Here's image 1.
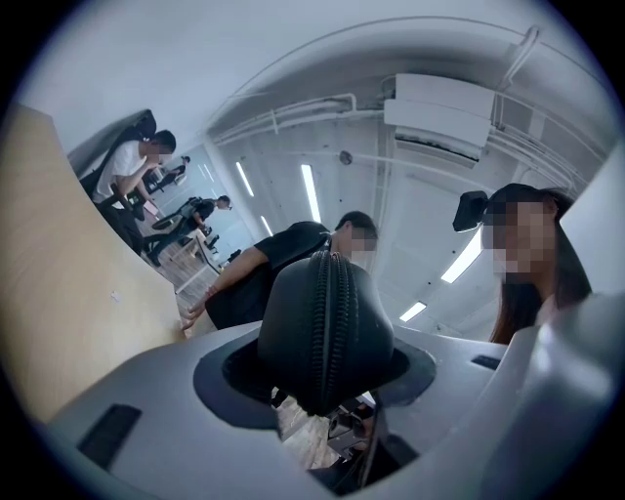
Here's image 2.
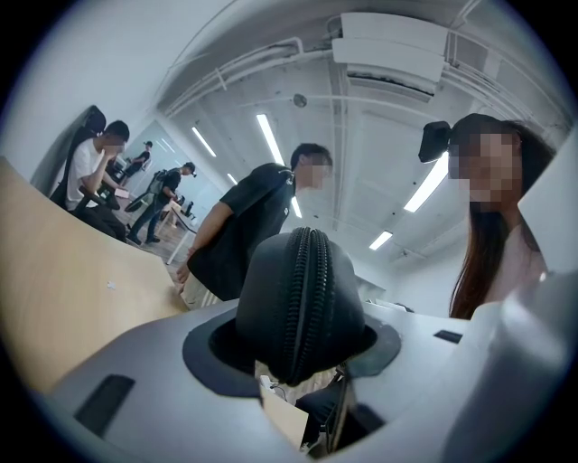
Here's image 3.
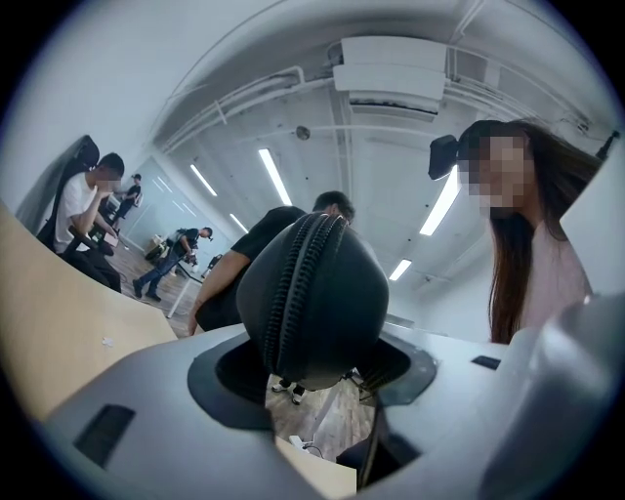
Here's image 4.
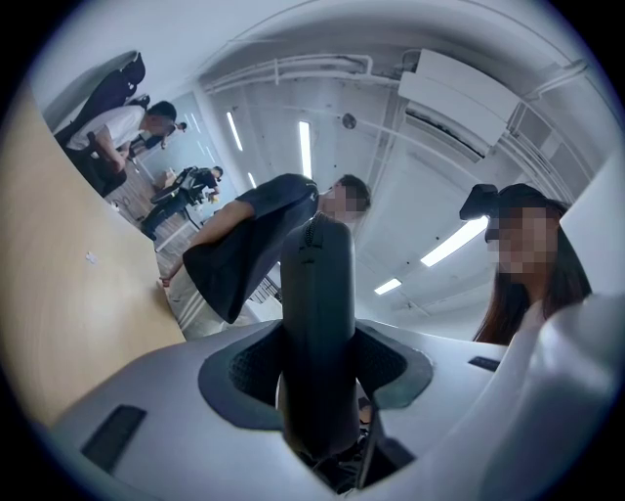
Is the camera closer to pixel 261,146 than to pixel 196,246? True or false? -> False.
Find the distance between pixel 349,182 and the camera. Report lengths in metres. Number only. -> 0.68
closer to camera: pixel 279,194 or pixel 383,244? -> pixel 279,194
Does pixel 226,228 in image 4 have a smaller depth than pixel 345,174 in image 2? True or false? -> True.
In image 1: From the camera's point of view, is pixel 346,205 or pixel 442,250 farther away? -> pixel 346,205
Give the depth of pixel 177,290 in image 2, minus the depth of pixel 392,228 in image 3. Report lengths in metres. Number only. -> -2.33
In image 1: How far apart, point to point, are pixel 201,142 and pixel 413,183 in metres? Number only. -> 5.48
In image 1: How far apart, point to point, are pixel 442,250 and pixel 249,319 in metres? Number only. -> 2.84
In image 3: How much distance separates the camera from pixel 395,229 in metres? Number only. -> 2.79
